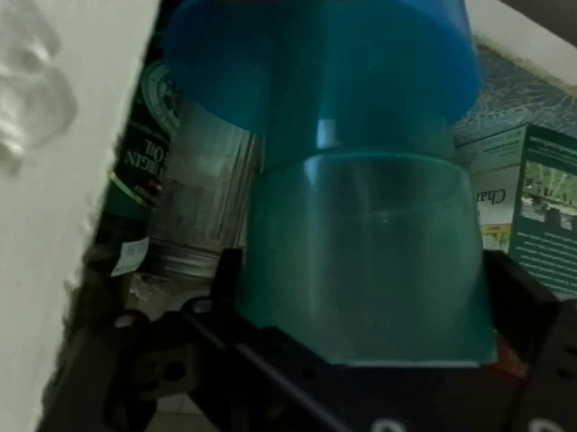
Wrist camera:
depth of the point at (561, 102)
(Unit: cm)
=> 24.1 cm
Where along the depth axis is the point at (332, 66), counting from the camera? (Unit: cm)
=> 14.1 cm
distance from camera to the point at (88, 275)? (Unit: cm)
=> 17.0 cm
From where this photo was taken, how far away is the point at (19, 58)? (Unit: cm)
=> 10.2 cm
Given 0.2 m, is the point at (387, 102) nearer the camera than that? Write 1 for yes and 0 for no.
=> 1
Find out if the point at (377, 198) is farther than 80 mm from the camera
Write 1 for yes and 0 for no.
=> 1
